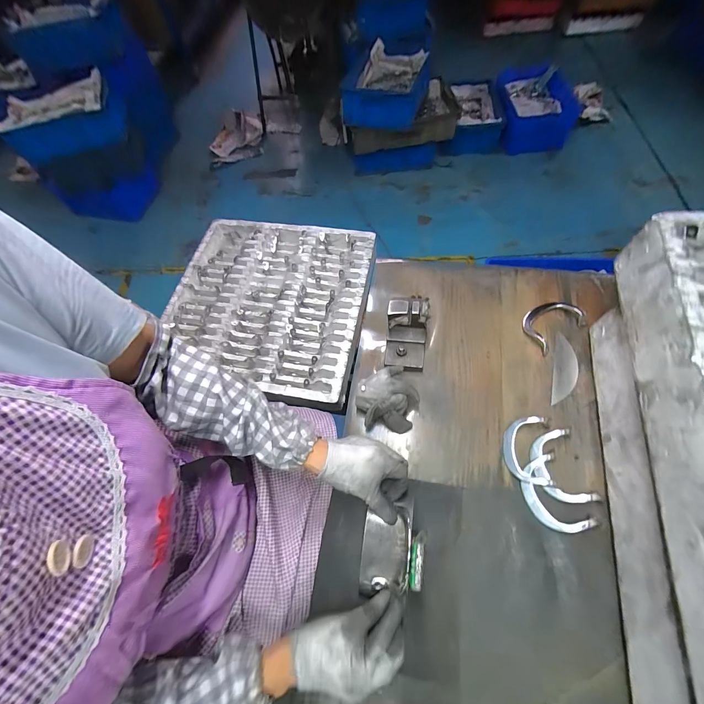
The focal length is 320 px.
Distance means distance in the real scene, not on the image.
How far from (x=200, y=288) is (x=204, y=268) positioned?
0.222 ft

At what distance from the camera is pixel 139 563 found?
0.794ft

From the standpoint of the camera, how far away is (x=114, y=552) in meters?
0.23

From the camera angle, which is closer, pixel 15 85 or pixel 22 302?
pixel 22 302

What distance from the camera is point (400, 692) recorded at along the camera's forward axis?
1.135 feet

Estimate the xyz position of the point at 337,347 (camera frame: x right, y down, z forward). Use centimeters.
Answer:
(-3.7, -1.1, 80.5)

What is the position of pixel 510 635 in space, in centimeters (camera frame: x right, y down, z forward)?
(17.9, 32.1, 34.8)

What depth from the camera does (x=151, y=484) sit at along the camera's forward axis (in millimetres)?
262

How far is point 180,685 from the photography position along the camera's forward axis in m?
0.31

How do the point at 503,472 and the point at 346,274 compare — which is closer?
the point at 503,472

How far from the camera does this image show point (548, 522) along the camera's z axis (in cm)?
39.5

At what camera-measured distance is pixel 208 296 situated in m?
0.94

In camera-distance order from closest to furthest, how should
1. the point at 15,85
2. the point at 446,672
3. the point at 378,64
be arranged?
the point at 446,672
the point at 378,64
the point at 15,85

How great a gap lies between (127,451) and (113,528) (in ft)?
0.18

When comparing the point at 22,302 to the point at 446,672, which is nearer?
the point at 22,302

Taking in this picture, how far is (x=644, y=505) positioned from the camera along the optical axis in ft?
1.10

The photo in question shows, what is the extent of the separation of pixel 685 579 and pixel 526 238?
1.69 m

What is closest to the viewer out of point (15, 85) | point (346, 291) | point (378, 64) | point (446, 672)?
point (446, 672)

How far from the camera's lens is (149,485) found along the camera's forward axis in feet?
0.85

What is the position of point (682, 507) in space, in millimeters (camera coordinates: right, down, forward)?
(303, 142, 281)

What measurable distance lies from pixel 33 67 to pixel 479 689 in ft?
9.64

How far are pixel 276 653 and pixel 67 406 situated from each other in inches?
12.49

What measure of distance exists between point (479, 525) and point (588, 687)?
17.9 cm
